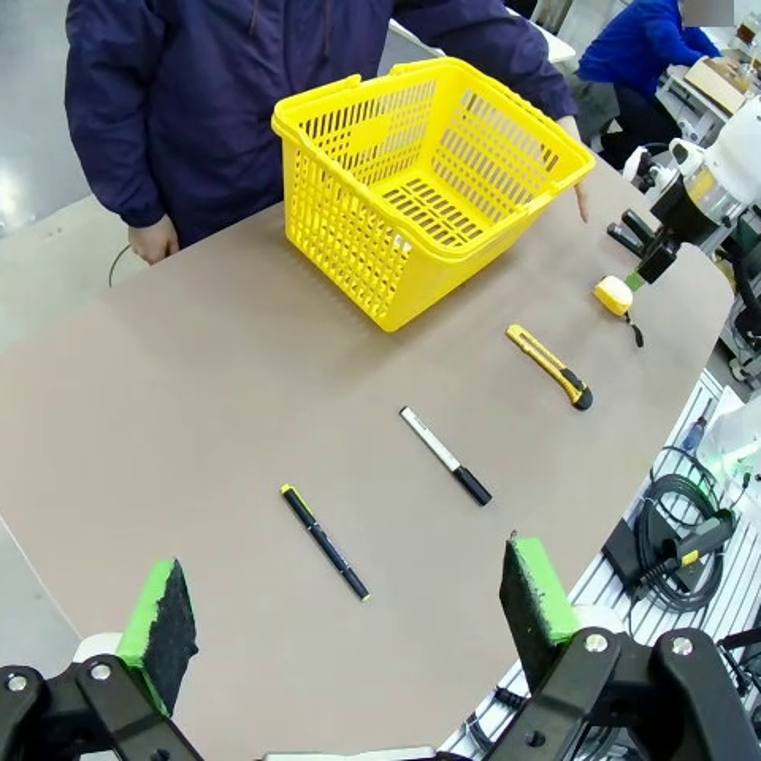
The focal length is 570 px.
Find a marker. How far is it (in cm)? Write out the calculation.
Pixel: (462, 474)
Edges: (402, 409), (488, 502)
Size in pixels = √((488 − 402)² + (502 − 409)²) = 127 px
True size ≈ 13.7 cm
Depth = focal length × true size ÷ size in pixels = 570 × 13.7 ÷ 127 = 61.5 cm
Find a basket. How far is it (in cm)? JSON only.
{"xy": [420, 167], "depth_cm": 81.5}
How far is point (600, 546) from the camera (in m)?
0.583
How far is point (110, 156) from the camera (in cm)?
70.3
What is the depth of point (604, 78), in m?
2.212
